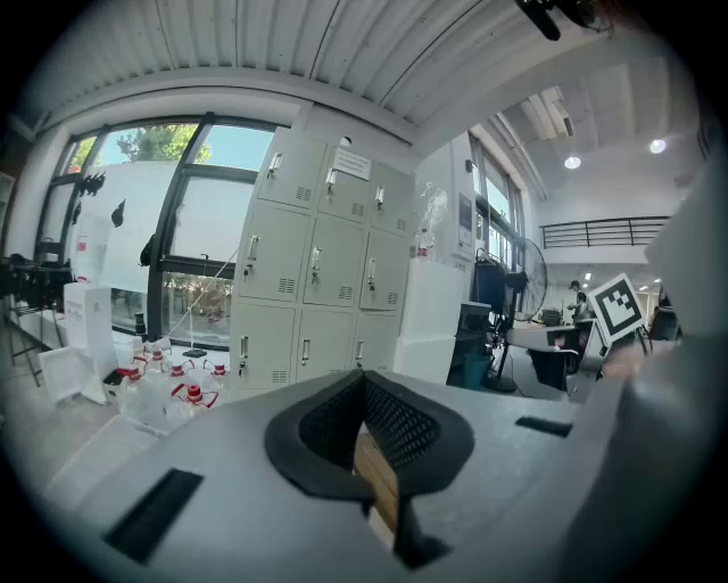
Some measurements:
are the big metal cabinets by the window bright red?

no, they're pale grey-green

Need the camera-distance difference: pixel (232, 229) minus pixel (349, 169). Report lengths in cm. Number only.

34.5

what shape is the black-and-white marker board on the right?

square

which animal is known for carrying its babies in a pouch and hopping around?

kangaroo

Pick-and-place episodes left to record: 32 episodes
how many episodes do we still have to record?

There are 32 episodes left to record.

Is the lockers seen at (319, 274) less than 50 centimeters out from the lens?

No

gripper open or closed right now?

looks closed, tips together

How far off is pixel (313, 359) from whoever took this picture? Report lengths in cm. Number only.

82.5

pixel (229, 245) or pixel (304, 158) nearer to camera

pixel (304, 158)

